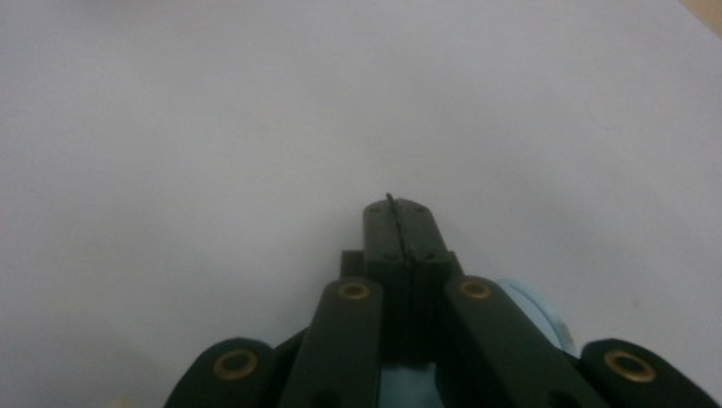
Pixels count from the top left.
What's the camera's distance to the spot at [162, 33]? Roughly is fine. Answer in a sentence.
I'd estimate 0.12 m.
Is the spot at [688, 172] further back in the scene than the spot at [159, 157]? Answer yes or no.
yes
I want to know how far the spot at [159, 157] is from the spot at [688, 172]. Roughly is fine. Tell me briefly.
Somewhere around 0.20 m.
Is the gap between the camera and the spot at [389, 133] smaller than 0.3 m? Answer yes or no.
yes
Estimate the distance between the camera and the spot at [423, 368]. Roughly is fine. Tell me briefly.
Roughly 0.08 m from the viewpoint.
